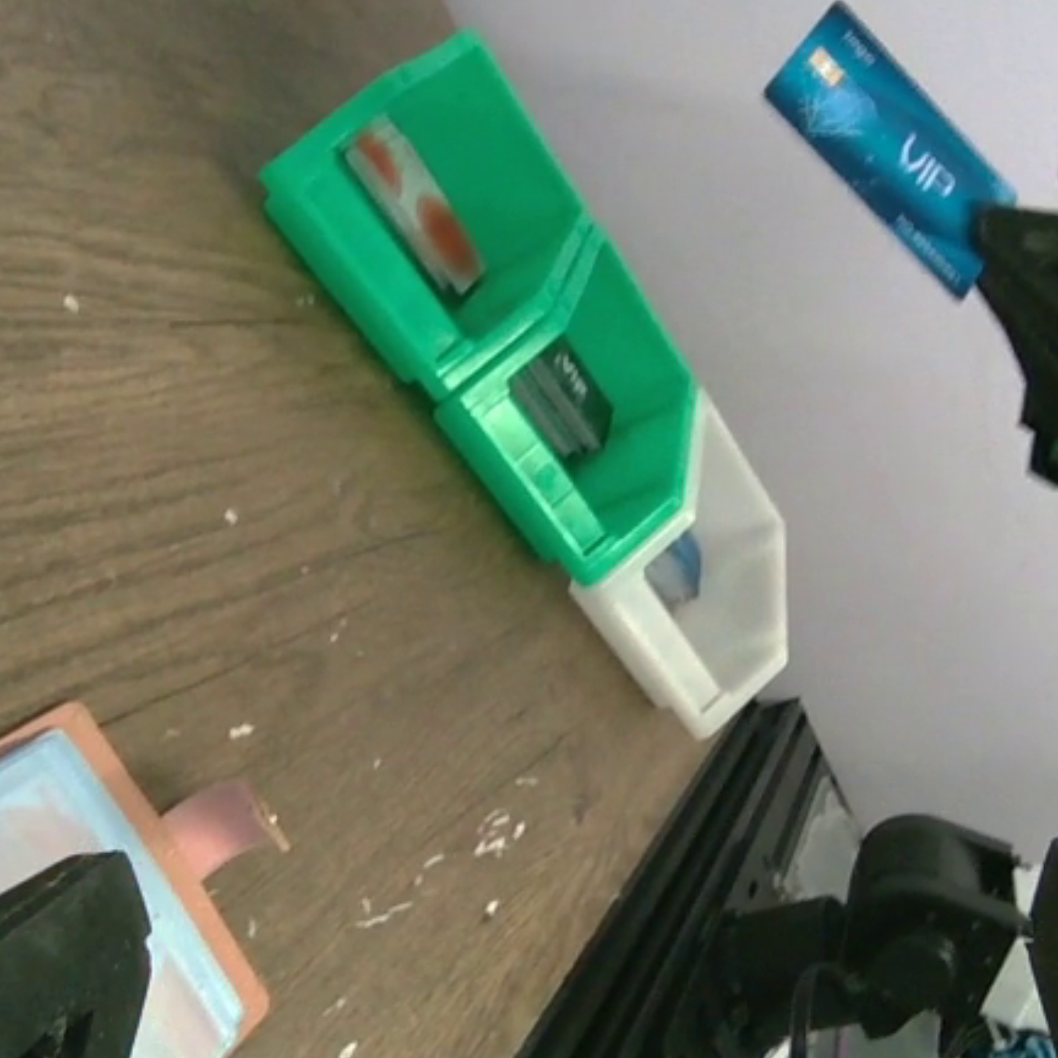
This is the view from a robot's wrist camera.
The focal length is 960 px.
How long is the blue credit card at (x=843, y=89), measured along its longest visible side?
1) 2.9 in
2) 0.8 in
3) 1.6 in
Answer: 1)
